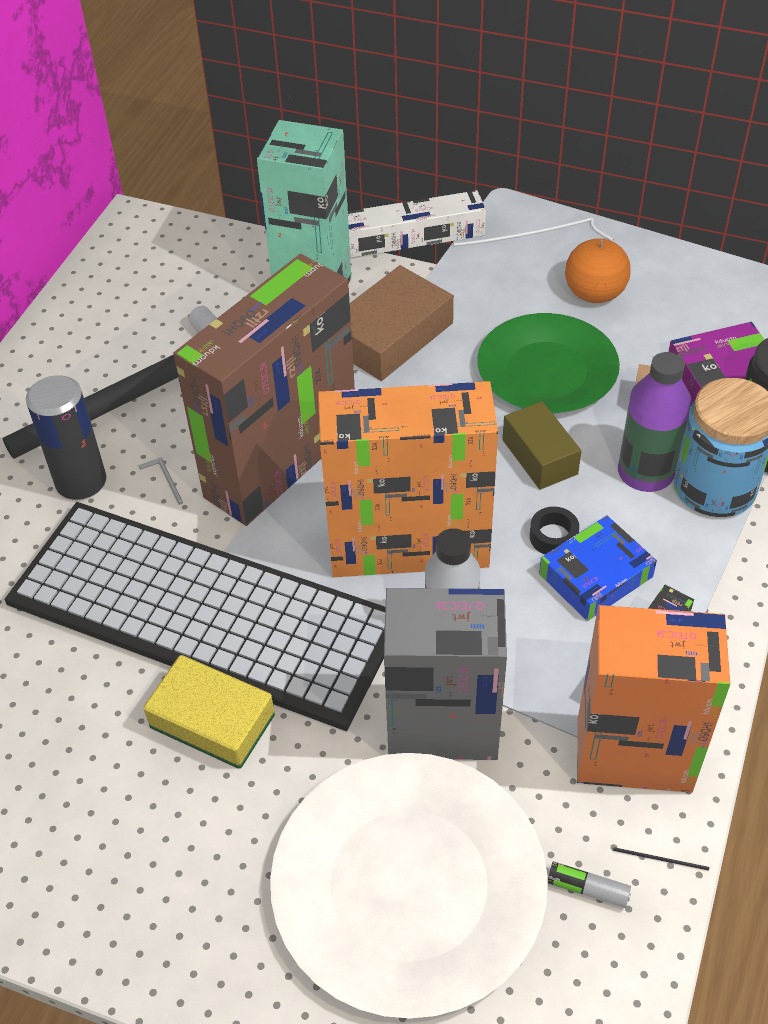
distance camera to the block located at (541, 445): 1.3 meters.
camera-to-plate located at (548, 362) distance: 1.4 meters.
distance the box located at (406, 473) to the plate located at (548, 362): 0.4 meters.
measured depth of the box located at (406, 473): 1.1 meters.
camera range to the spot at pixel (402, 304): 1.4 meters.
